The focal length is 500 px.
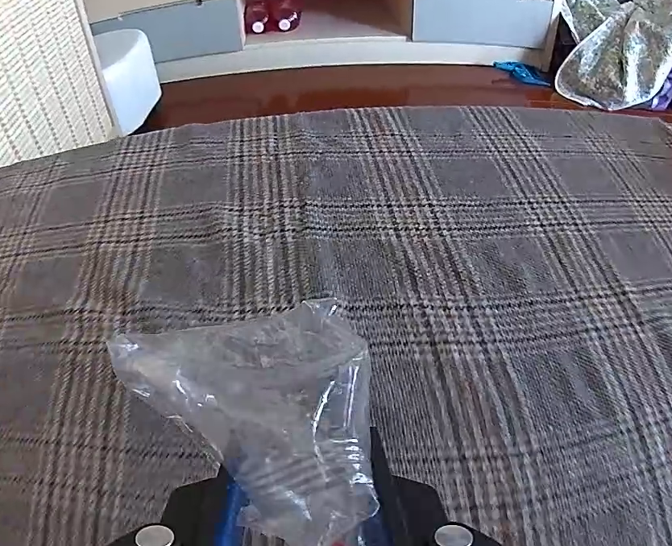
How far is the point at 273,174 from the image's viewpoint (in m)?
0.426

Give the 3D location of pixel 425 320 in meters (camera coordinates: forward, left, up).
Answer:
(0.319, -0.059, -0.030)

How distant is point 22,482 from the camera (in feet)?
0.783

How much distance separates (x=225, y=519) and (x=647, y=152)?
1.867ft

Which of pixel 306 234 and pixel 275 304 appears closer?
pixel 275 304

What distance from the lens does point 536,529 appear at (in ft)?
0.736

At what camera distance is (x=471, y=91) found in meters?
1.396

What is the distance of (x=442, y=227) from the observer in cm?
37.8

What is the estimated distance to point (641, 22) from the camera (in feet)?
3.932

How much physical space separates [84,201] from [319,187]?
217 millimetres

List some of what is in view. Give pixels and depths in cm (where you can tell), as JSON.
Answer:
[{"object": "crumpled clear plastic bag", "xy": [247, 382]}, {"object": "white stool", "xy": [127, 74], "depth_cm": 107.6}, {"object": "plaid tablecloth", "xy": [466, 283], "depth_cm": 34.0}]

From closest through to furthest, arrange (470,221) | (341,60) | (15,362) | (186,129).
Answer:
1. (15,362)
2. (470,221)
3. (186,129)
4. (341,60)

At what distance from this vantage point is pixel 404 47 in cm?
141.9

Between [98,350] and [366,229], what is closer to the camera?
[98,350]

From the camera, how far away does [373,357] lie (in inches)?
11.84

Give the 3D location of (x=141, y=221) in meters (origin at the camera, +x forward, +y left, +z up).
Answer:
(0.390, 0.161, 0.045)

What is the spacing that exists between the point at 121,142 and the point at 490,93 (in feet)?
3.997

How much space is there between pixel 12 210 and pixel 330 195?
31.4 cm
